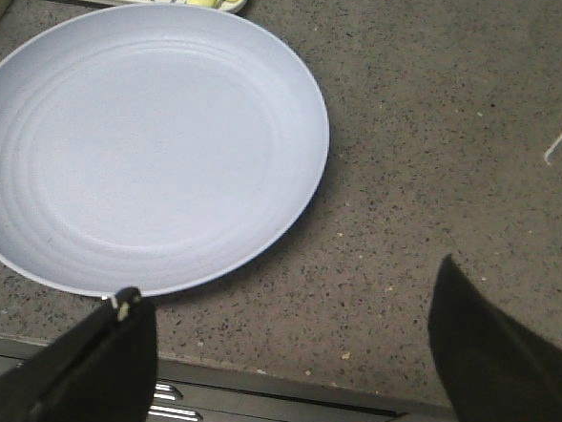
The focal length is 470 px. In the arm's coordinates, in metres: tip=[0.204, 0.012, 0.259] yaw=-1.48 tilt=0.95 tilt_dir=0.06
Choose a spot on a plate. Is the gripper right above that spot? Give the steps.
Plate: pixel (153, 135)
Going straight down, the gripper lands at: (282, 413)
Gap right in the picture ≈ -0.087 m
Gap up in the picture ≈ 0.175 m
Picture right, in the arm's axes = (cos(yaw), sin(yaw)) = (cos(-1.48), sin(-1.48)) = (0.091, -0.996)
Picture up, in the arm's axes = (-sin(yaw), cos(yaw)) = (0.996, 0.091)
Move = gap right × picture right + gap up × picture up = -0.087 × (0.091, -0.996) + 0.175 × (0.996, 0.091) = (0.166, 0.103) m
Target = tip + move = (0.204, 0.012) + (0.166, 0.103) = (0.370, 0.115) m
Length of the move = √(0.166² + 0.103²) = 0.195 m
Lined up (within 0.02 m)? 0.195 ≥ 0.02, so no
